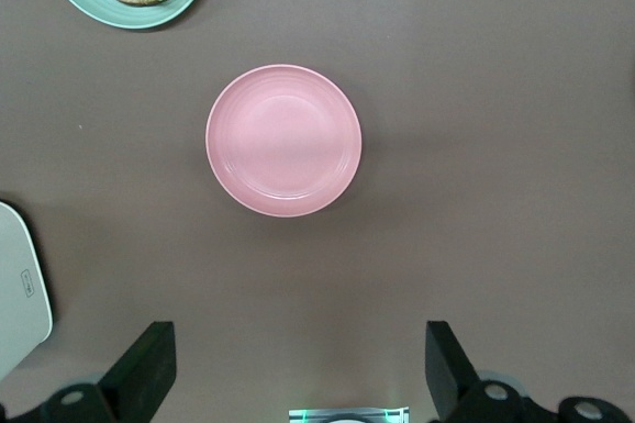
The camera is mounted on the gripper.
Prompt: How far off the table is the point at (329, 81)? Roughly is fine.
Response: 1 in

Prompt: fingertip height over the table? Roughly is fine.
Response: 16 in

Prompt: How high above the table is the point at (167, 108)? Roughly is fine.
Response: 0 in

